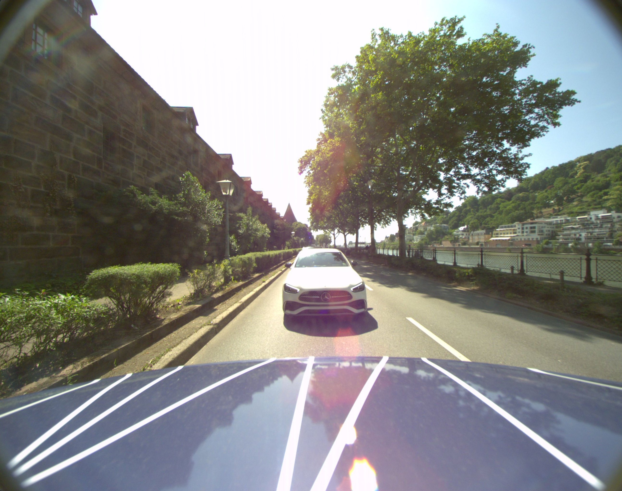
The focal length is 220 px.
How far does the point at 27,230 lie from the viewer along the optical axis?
19.5 ft

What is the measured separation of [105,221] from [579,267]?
56.6ft

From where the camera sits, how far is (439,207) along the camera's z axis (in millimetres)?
28810

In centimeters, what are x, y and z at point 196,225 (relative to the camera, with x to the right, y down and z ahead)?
(-606, -117, 1146)

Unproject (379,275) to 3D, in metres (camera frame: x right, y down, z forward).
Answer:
(3.79, 1.55, 12.35)

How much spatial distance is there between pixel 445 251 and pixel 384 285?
10.4 meters

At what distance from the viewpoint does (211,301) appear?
5332 mm

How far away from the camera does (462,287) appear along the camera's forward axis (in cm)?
858

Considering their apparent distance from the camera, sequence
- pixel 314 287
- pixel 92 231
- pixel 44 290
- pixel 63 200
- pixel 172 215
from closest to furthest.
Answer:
pixel 314 287 < pixel 44 290 < pixel 63 200 < pixel 92 231 < pixel 172 215

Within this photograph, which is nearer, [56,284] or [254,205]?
[56,284]

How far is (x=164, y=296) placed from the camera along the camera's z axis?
11.9ft

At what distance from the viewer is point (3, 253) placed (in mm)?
5508

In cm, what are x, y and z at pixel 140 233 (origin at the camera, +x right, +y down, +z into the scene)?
(-655, -53, 832)

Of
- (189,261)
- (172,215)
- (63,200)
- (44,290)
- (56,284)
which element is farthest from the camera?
(189,261)

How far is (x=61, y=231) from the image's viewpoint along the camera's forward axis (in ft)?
22.2

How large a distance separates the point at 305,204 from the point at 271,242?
9756mm

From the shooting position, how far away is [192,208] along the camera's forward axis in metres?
10.8

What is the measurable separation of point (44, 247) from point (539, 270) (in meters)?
18.2

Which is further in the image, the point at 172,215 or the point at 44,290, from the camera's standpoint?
the point at 172,215

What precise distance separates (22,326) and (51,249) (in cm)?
685

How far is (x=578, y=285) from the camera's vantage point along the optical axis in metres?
8.49

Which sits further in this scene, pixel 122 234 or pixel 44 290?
pixel 122 234

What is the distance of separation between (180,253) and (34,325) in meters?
8.57
